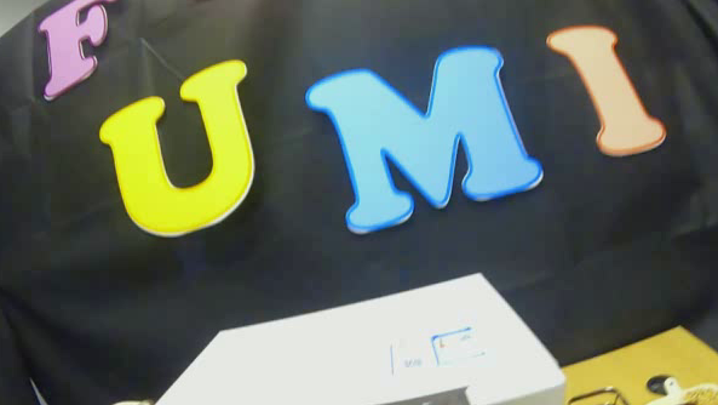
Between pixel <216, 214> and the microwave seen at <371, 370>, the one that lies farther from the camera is pixel <216, 214>.
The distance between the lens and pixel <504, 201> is 58 centimetres.
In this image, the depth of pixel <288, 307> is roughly 59 centimetres.
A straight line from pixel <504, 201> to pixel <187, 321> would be 57 centimetres long.
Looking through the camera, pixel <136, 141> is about 60 centimetres away.
